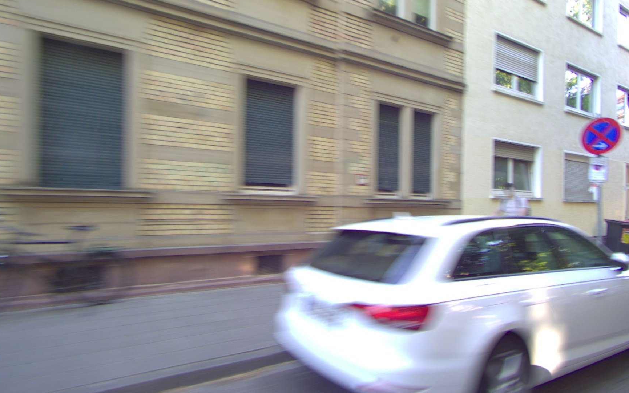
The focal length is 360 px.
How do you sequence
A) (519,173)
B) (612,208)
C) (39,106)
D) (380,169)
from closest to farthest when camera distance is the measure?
(39,106) → (380,169) → (519,173) → (612,208)

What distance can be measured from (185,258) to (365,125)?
4167mm

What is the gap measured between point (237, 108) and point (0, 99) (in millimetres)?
3032

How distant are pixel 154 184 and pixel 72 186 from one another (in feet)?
3.35

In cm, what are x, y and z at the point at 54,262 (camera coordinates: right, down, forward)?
(-319, 78, 436)

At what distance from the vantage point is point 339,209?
6928 mm

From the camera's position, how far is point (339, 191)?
6.92 metres

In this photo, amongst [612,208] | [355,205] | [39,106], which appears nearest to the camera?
[39,106]

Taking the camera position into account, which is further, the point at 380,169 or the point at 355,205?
the point at 380,169

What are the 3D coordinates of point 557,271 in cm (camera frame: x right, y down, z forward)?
(200, 59, 293)

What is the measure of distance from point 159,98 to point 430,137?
5858mm

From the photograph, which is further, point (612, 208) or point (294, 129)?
point (612, 208)

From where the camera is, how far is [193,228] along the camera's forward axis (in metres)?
5.59

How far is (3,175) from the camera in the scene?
4.42 meters

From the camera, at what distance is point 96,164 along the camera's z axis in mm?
5091

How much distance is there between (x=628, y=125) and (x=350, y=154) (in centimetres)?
1335

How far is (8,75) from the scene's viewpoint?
176 inches

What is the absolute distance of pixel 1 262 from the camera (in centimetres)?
413

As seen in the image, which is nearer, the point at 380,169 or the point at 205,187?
the point at 205,187

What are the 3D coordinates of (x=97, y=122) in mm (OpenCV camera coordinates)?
(-3062, -1009, 5049)

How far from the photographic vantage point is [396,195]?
24.5 ft

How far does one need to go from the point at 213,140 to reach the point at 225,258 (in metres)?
1.86

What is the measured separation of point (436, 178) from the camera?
830cm
